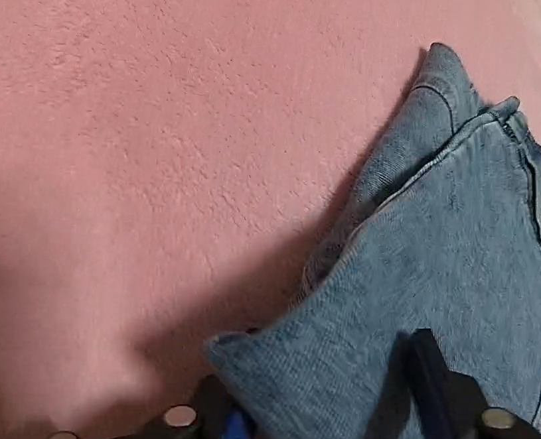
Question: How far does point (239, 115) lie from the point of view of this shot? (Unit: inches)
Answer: 6.4

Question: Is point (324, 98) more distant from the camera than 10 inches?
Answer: no

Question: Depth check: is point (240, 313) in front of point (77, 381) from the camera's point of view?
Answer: no

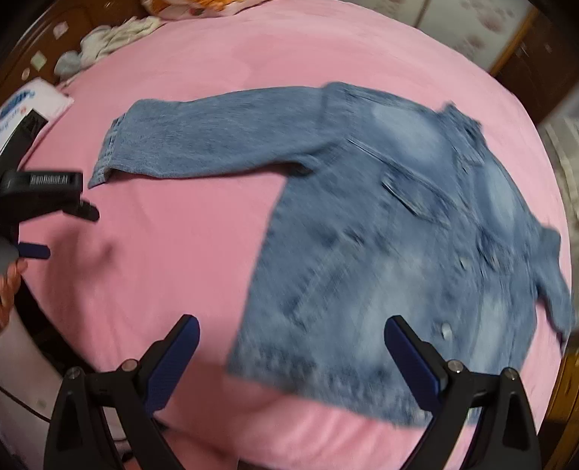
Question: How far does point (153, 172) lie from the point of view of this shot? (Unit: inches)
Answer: 10.9

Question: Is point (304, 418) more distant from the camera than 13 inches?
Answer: no

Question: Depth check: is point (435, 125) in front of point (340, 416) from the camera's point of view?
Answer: no

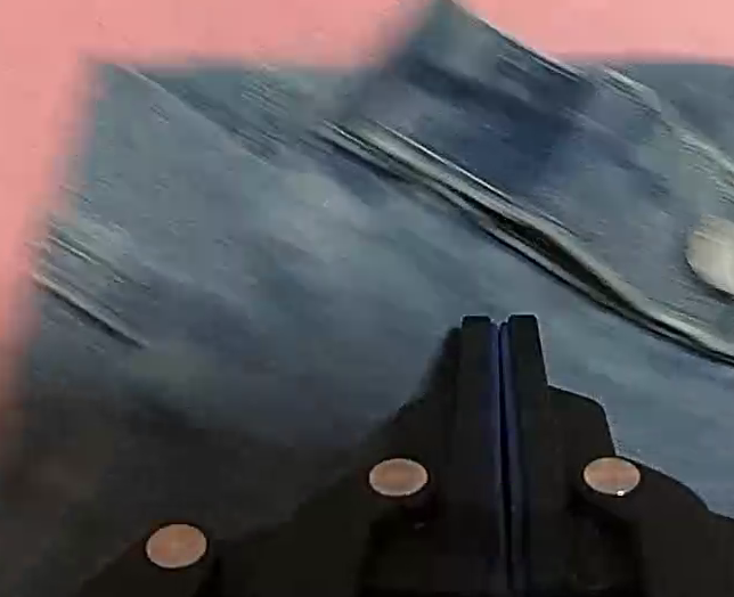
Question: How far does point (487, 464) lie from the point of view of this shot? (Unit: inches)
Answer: 3.3

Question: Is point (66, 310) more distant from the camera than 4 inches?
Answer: yes

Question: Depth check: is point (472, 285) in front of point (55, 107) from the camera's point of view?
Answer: yes

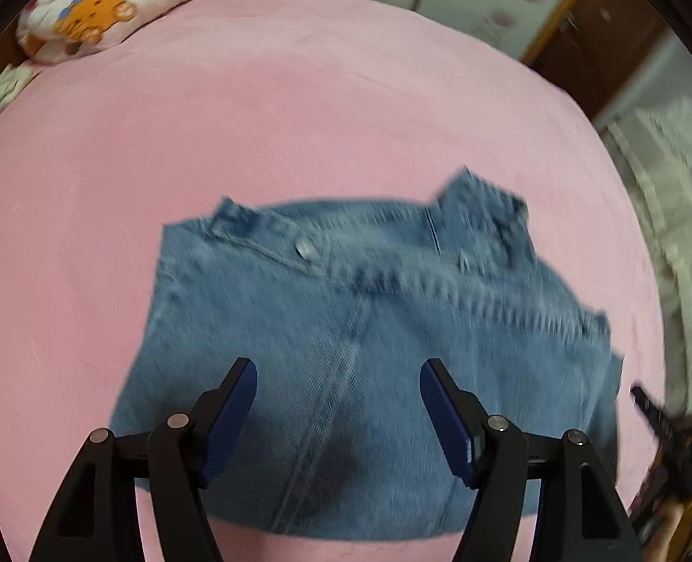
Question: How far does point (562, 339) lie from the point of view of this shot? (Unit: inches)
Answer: 11.2

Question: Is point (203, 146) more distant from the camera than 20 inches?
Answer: no

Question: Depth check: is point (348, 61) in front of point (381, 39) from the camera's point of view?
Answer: yes

